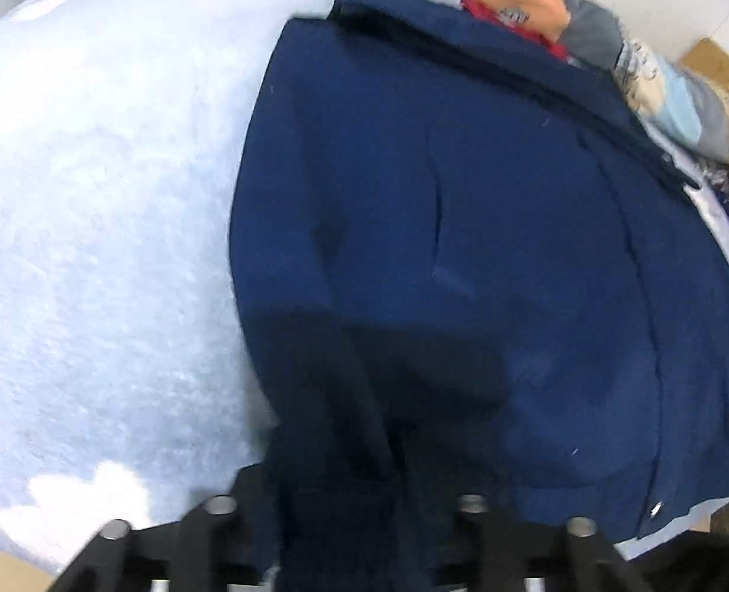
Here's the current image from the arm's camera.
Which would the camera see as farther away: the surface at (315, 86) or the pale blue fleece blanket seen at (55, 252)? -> surface at (315, 86)
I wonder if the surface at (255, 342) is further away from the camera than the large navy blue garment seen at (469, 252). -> Nope
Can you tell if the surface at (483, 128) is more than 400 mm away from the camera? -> Nope
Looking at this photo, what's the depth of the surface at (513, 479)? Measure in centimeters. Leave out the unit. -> 13.3
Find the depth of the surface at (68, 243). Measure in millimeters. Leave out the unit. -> 121
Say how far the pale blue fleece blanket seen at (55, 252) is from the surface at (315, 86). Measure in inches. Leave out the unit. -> 6.3
